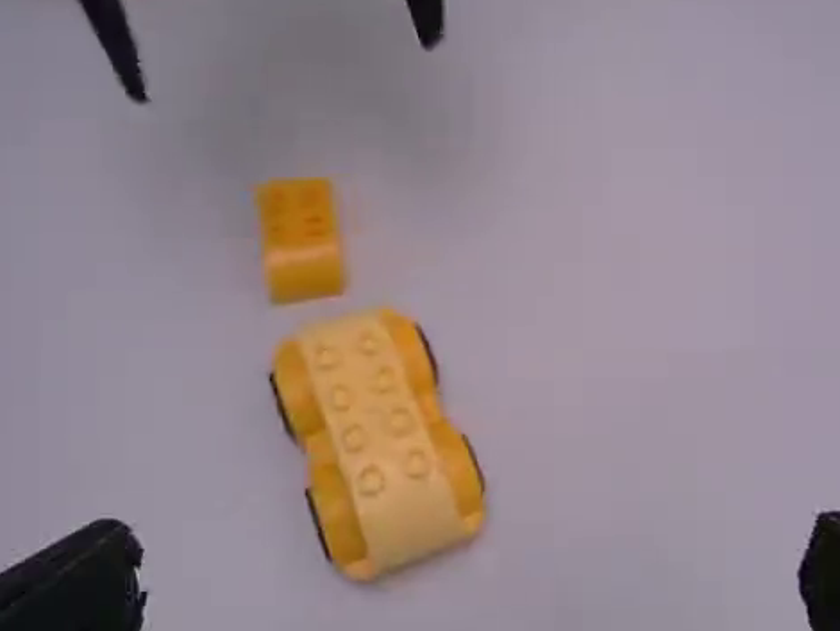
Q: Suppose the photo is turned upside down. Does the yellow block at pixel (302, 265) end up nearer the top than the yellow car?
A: no
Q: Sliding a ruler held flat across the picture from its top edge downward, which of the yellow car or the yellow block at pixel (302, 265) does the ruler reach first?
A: the yellow block
